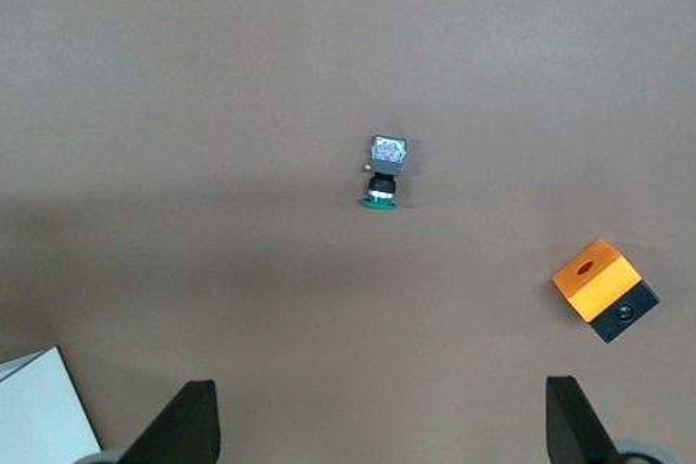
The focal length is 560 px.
To grasp the small orange-capped switch, what opening width is needed? In mm, please. Format: JSON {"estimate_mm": 71}
